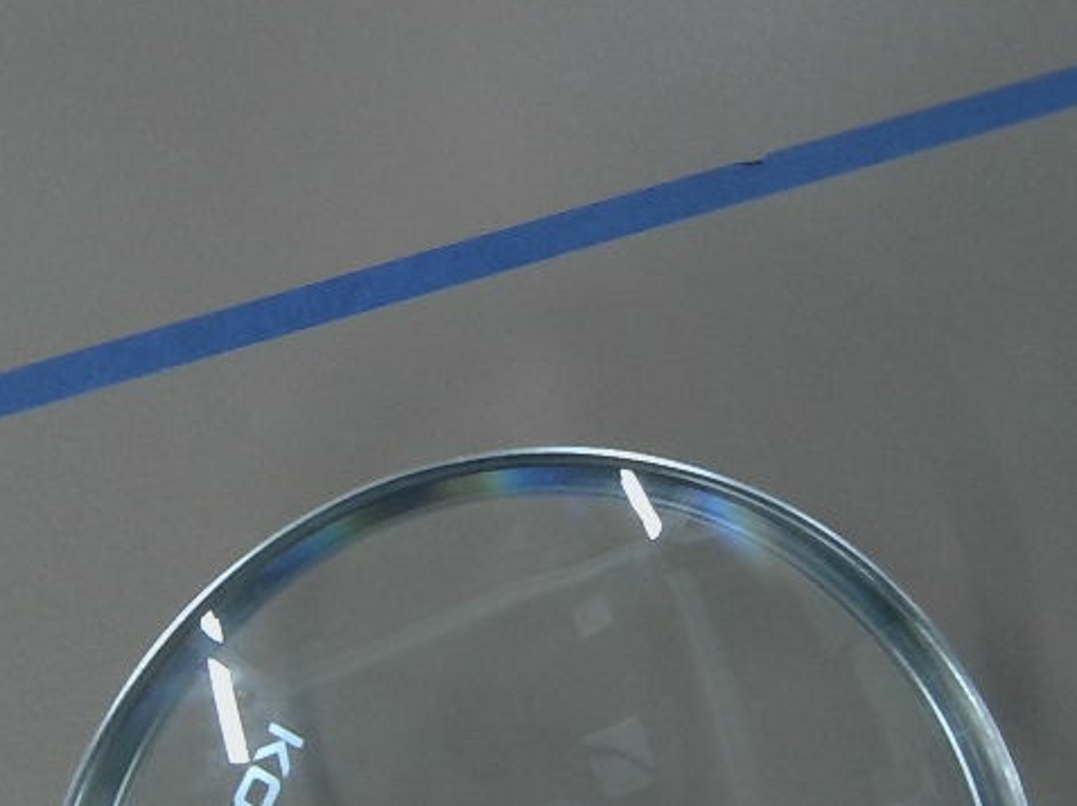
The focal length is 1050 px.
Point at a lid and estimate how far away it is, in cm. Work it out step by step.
Position in the image: (533, 696)
Edges: (120, 696), (976, 696)
Apparent span = 976 - 120 = 856 px
Real span ~ 17.0 cm
Distance from the camera = focal length * real span / apparent span = 1050 * 17.0 / 856 = 20.9 cm
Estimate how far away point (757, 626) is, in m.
0.23
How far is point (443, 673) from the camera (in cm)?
22.9
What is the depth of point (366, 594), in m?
0.23
